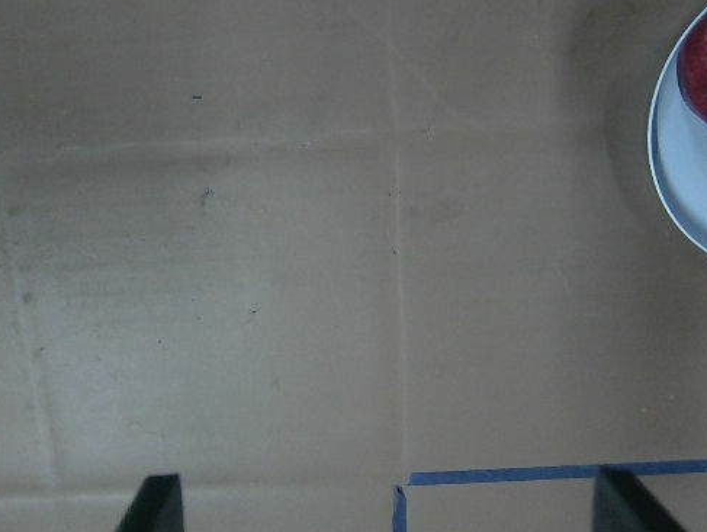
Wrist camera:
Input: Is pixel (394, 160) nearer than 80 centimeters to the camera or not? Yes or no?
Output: yes
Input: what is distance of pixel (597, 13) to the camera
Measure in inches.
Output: 15.6 inches
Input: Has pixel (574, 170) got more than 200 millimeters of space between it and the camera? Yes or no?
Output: yes
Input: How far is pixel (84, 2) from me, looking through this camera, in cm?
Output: 39.0 centimeters
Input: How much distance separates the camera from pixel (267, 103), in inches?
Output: 16.1 inches
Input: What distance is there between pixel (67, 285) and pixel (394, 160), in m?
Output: 0.228 meters
